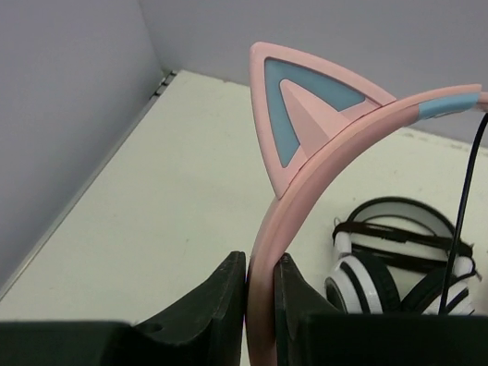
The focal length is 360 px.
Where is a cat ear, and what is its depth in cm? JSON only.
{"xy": [306, 97], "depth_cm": 12.1}
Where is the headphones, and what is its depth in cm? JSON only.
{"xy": [359, 285], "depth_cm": 34.4}
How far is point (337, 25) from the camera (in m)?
0.481
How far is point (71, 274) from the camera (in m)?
0.451
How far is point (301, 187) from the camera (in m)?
0.120
